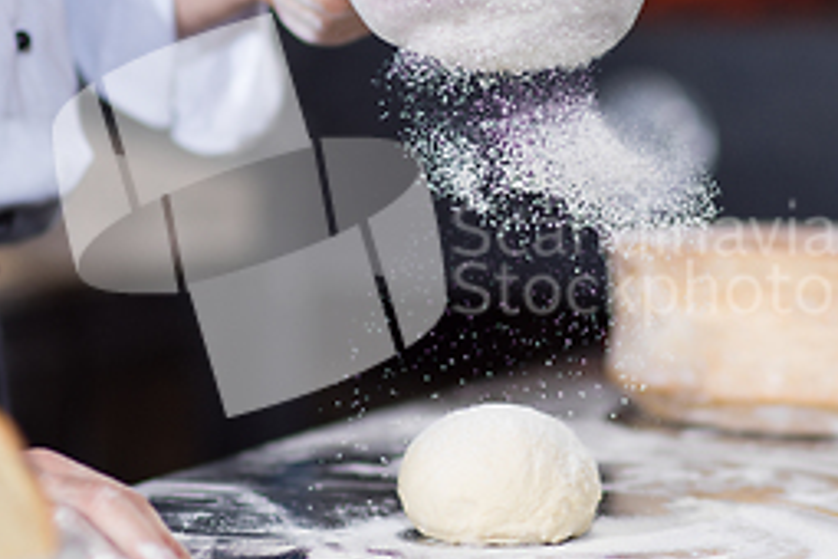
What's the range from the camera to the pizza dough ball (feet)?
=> ~4.1 ft
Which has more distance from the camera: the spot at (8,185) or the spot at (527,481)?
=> the spot at (8,185)
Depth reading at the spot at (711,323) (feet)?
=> ~5.2 ft
